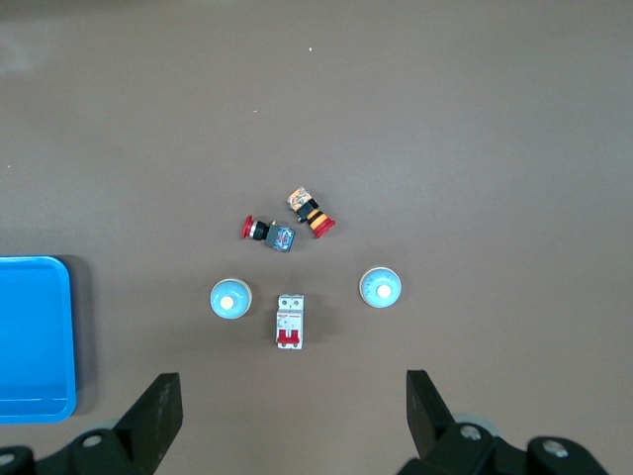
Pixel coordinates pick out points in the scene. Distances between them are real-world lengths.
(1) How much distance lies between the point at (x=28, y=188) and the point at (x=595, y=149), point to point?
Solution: roughly 0.898 m
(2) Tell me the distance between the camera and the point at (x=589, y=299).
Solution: It's roughly 0.600 m from the lens.
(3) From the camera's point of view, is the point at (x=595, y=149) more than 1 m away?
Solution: Nope
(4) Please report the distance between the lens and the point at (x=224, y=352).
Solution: Roughly 0.617 m from the viewpoint.
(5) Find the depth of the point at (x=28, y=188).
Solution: 0.608 m, roughly.
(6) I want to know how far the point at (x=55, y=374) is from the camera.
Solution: Maybe 0.620 m.
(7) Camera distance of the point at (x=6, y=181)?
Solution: Around 0.608 m.
